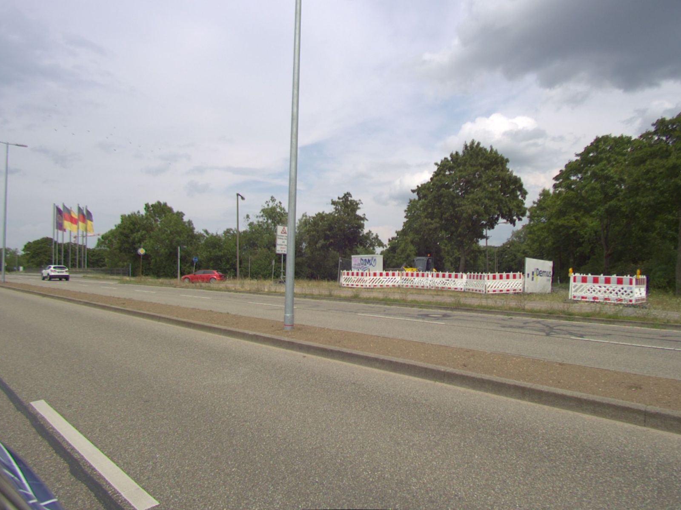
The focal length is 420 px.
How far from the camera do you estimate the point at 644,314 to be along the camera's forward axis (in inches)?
452

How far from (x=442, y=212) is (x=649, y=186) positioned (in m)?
17.0

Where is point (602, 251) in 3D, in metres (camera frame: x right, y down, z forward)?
(29.16, -0.33, 46.42)

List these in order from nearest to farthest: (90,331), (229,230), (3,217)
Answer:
1. (90,331)
2. (3,217)
3. (229,230)

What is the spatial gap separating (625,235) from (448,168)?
1726 cm

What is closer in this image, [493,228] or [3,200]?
[3,200]

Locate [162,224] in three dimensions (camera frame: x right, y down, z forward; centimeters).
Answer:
(-2346, -392, 5682)

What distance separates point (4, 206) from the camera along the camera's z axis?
105 feet

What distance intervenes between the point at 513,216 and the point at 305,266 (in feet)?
91.4

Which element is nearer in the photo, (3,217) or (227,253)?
(3,217)

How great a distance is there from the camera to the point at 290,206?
8.29 meters

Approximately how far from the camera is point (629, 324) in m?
11.3

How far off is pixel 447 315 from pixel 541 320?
272 centimetres

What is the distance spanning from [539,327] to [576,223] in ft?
152

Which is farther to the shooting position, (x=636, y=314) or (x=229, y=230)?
(x=229, y=230)

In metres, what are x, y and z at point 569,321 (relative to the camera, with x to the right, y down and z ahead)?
(6.60, 1.85, 12.08)

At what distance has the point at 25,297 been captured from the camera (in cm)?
2123

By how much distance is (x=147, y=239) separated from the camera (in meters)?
55.6

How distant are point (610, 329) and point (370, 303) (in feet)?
30.3

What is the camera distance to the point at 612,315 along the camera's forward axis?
38.6ft

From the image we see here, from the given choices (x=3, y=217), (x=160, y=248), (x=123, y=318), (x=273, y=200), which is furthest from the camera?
(x=273, y=200)

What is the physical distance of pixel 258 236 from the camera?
6164 centimetres

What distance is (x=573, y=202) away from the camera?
3816 cm
